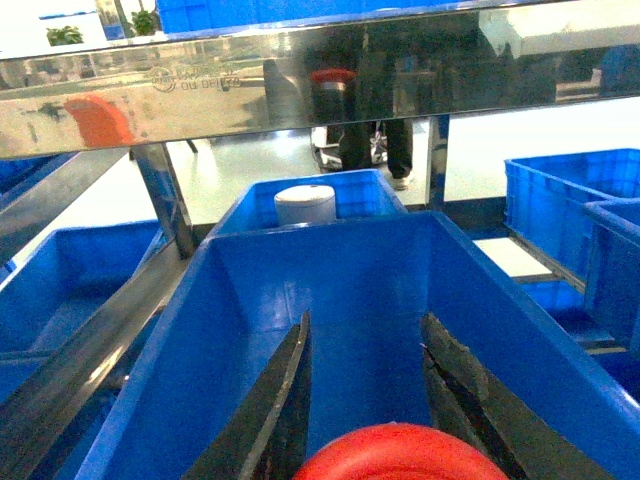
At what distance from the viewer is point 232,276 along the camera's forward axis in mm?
616

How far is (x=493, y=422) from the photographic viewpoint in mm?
66

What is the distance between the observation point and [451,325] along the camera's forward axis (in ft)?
1.765

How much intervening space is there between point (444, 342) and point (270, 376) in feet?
0.120

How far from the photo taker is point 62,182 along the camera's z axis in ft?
2.138

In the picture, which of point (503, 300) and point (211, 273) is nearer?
point (503, 300)

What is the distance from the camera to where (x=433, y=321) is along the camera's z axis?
0.101 metres

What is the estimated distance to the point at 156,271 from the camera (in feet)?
2.954

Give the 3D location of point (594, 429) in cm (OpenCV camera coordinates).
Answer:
(17.8, 12.1, 27.0)

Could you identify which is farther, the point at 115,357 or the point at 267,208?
the point at 267,208

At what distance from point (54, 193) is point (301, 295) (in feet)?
1.378

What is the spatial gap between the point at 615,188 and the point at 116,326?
3.849 feet

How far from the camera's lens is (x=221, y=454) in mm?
63

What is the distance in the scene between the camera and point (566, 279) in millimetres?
783

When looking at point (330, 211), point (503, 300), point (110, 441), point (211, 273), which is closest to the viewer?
point (110, 441)

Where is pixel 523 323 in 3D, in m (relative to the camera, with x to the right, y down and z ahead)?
(0.170, 0.064, 0.354)

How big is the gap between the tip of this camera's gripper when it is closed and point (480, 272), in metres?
0.371

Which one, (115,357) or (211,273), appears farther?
(115,357)

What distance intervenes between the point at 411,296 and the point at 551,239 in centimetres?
37.4

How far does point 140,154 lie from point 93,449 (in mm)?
791

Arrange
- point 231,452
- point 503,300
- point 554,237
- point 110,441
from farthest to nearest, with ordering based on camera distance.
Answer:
point 554,237 > point 503,300 > point 110,441 > point 231,452

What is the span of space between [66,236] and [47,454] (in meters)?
0.845

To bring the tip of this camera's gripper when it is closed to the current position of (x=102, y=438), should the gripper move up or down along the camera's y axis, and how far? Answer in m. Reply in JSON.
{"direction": "down", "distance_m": 0.103}

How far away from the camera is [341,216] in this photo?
1.027 meters

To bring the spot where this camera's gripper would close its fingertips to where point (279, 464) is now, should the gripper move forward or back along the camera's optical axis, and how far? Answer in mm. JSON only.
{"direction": "back", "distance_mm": 29}

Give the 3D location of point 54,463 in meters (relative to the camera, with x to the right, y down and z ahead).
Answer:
(-0.347, 0.269, 0.508)

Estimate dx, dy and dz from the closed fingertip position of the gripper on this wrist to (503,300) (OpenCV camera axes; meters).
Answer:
(0.158, 0.026, 0.288)
